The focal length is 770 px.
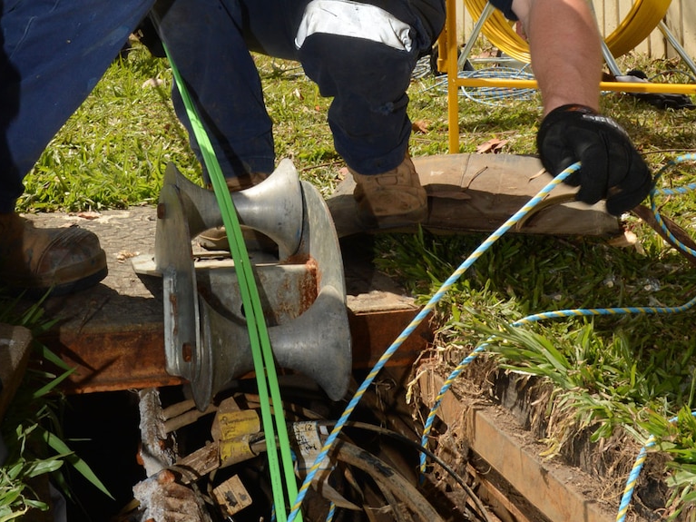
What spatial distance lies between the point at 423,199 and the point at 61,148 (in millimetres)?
2100

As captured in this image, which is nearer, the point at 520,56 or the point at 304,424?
the point at 304,424

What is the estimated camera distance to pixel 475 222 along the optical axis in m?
2.61

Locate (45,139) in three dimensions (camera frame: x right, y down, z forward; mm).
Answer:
(-844, -340, 2150)

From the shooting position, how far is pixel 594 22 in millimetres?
2162

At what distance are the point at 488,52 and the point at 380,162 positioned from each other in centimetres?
457

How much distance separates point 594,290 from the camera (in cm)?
243

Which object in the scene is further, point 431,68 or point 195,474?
point 431,68

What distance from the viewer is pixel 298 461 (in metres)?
2.27

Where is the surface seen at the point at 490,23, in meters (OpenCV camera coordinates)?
(0.93, -1.56, 5.09)

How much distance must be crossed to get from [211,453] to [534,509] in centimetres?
97

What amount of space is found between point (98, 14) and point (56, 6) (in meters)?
0.11

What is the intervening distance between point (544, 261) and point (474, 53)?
461 cm

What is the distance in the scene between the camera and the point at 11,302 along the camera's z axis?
221 cm

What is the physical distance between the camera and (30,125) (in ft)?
6.96

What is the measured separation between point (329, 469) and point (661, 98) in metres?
3.38

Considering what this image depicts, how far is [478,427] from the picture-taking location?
2.17 metres

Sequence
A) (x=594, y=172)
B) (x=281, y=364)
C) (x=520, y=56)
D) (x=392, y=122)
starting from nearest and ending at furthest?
(x=594, y=172) < (x=281, y=364) < (x=392, y=122) < (x=520, y=56)

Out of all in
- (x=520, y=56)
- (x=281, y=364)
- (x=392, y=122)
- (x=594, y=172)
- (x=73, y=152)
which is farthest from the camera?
(x=520, y=56)

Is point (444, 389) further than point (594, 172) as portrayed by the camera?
Yes

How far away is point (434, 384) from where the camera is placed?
2.28 meters

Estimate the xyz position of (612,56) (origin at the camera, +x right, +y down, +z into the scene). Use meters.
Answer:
(1.57, -1.21, 4.63)

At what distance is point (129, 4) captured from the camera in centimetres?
214
